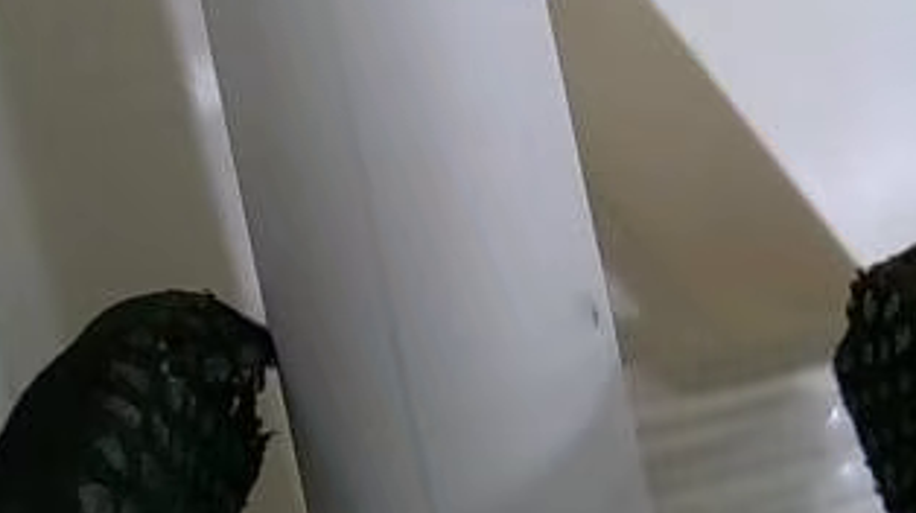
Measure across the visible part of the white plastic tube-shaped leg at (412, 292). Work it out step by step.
Physical span ≈ 2.5 cm
Endpoints: (272, 322), (597, 254)
Span in the image = √((597 - 272)² + (322 - 254)²) = 332 px
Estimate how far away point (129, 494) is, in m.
0.074
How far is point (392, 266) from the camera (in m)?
0.079
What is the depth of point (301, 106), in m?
0.080
